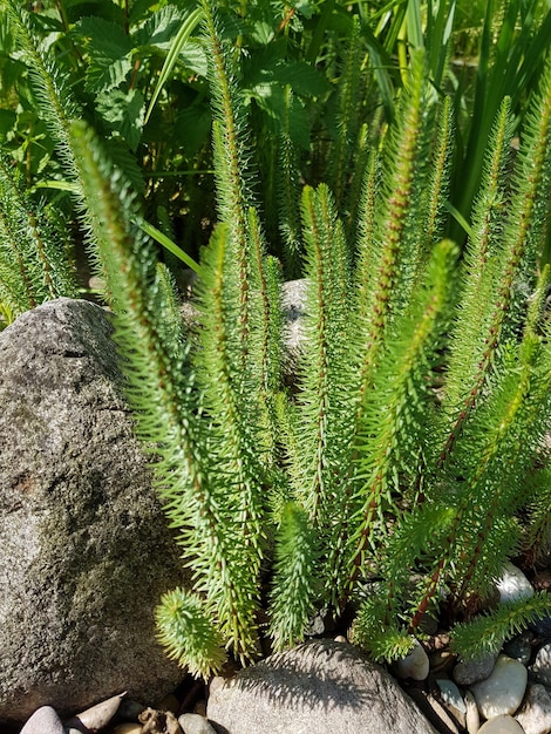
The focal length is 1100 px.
In camera coordinates, the broad green leaf at (104, 53) has a depth of 24.6 inches.
In camera coordinates, the serrated leaf at (285, 74) has a depth of 25.9 inches.
In camera coordinates, the small pebble at (501, 688) has a depth of 21.1 inches.
In camera coordinates, the rough rock surface at (314, 694) has a depth of 19.1 inches.
In camera coordinates, the spot at (515, 267) has a depth of 18.8 inches.
In camera coordinates, the spot at (41, 430) has a depth of 20.2 inches.
The spot at (77, 600) is at a depth of 19.6 inches.
